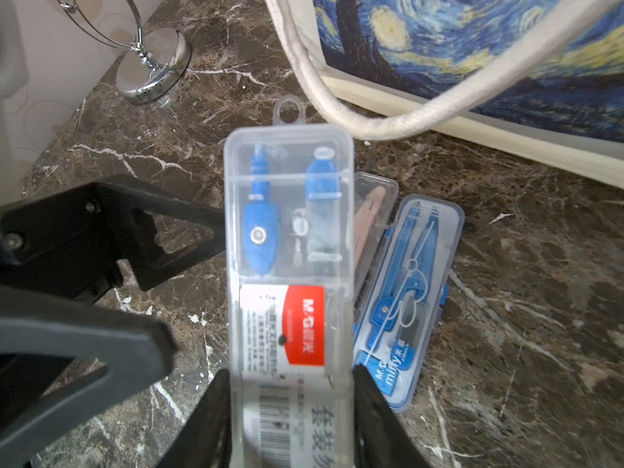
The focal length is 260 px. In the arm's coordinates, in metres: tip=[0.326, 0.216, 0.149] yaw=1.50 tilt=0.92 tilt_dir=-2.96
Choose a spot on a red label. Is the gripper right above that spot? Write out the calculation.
Red label: at (304, 330)
Spot straight below the gripper: (292, 381)
Gap right in the image: about 0.010 m
Gap up in the image: about 0.015 m
Image right, in the arm's axes = (cos(yaw), sin(yaw)) = (cos(1.50), sin(1.50)) = (0.071, 0.997)
Image up, in the arm's axes = (-sin(yaw), cos(yaw)) = (-0.997, 0.071)
Move = gap right * image right + gap up * image up = 0.010 * (0.071, 0.997) + 0.015 * (-0.997, 0.071) = (-0.014, 0.011) m
New position = tip + move = (0.326, 0.216) + (-0.014, 0.011) = (0.312, 0.227) m
Length of the move = sqrt((-0.014)^2 + 0.011^2) = 0.018 m
Lined up (within 0.02 m)? 0.018 < 0.02, so yes
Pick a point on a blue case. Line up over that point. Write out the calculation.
Blue case: at (400, 312)
Spot straight below the gripper: (292, 381)
Gap right in the image: about 0.047 m
Gap up in the image: about 0.037 m
Image right, in the arm's axes = (cos(yaw), sin(yaw)) = (cos(1.50), sin(1.50)) = (0.071, 0.997)
Image up, in the arm's axes = (-sin(yaw), cos(yaw)) = (-0.997, 0.071)
Move = gap right * image right + gap up * image up = 0.047 * (0.071, 0.997) + 0.037 * (-0.997, 0.071) = (-0.034, 0.049) m
New position = tip + move = (0.326, 0.216) + (-0.034, 0.049) = (0.292, 0.265) m
Length of the move = sqrt((-0.034)^2 + 0.049^2) = 0.060 m
Lined up before the move (within 0.02 m)? 0.060 >= 0.02, so no
